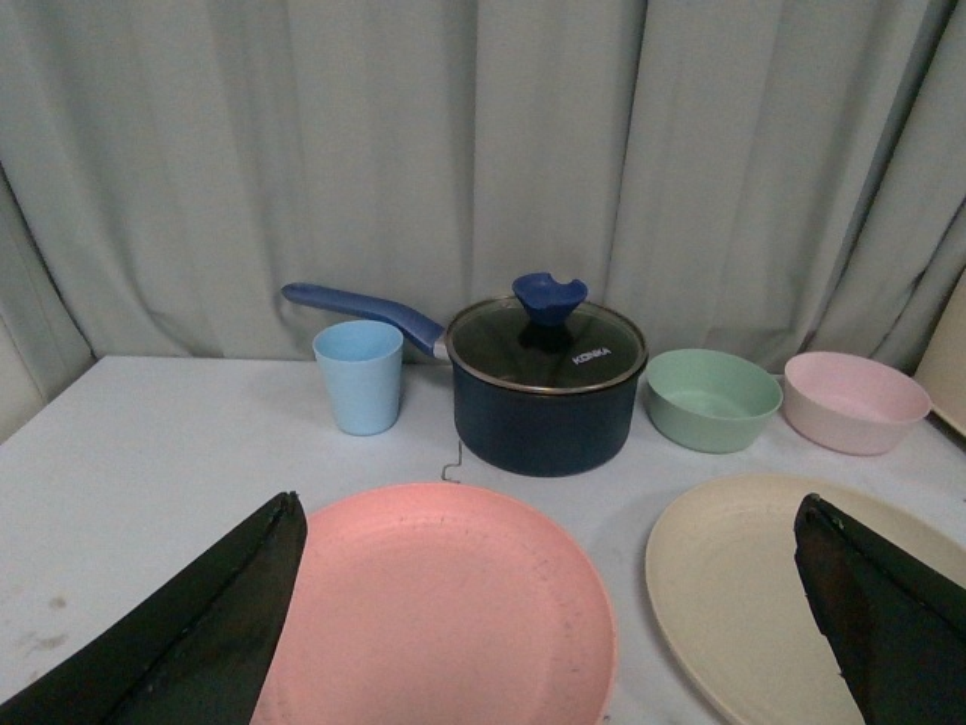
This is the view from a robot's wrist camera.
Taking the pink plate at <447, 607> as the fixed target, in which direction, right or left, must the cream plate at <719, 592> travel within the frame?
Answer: Left
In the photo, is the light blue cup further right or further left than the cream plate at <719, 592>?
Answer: Left
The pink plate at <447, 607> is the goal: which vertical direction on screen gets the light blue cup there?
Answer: Down
